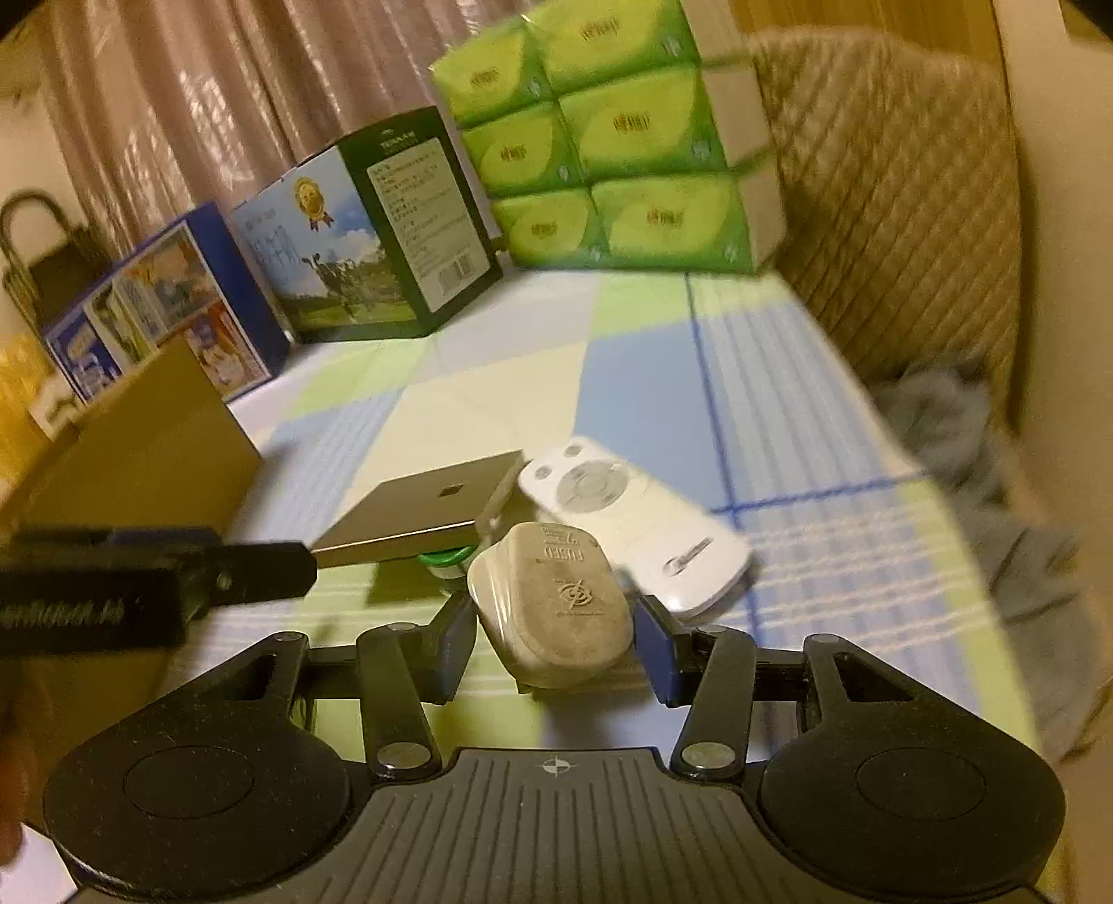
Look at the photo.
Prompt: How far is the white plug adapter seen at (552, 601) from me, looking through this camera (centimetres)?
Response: It's 12.6 centimetres away.

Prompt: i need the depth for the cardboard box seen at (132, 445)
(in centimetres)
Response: Roughly 24.8 centimetres.

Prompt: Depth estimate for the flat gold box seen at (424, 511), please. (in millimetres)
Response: It's 221 millimetres away.

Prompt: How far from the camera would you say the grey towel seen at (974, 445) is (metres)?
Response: Somewhere near 0.442 metres.

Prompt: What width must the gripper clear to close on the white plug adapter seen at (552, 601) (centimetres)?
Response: 3.8 centimetres or so.

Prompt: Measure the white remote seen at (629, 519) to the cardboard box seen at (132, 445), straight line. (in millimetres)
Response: 301 millimetres or so.

